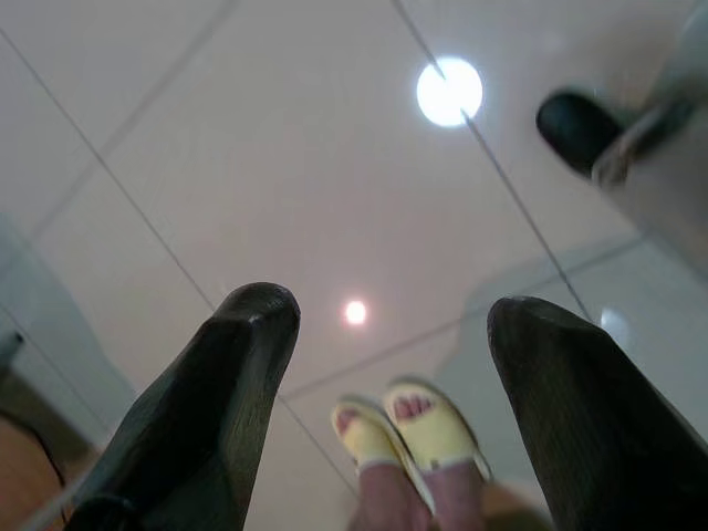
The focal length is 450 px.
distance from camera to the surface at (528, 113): 60 cm
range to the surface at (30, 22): 85 cm
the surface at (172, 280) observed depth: 90 cm
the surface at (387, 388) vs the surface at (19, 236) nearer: The surface at (387, 388)
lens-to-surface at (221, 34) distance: 72 cm
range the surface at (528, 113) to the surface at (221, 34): 49 cm
